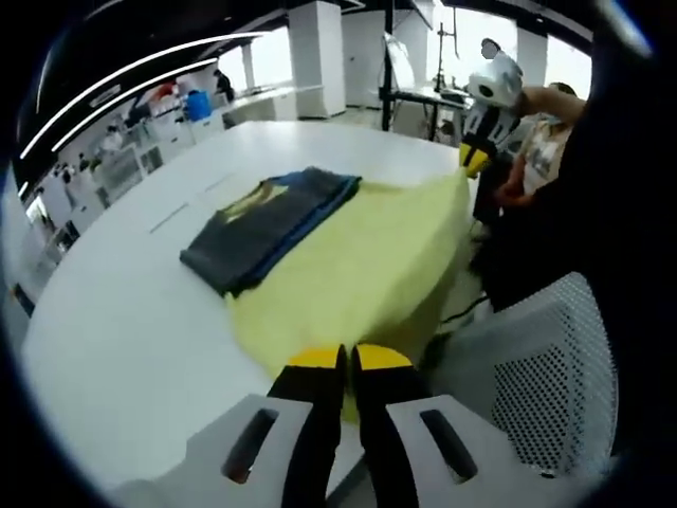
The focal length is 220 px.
Operator: How far from the dark folded garment @ [270, 219] is the surface at [207, 415]? (Unit: millimetres) No need to be exact. Number only.
Robot: 284
Operator: Does the dark folded garment @ [270, 219] sit beyond the 750 mm mark from the camera?
Robot: no
Operator: quick check: the surface at [332, 133] or the surface at [498, 88] closer to cam?
Robot: surface at [498, 88]
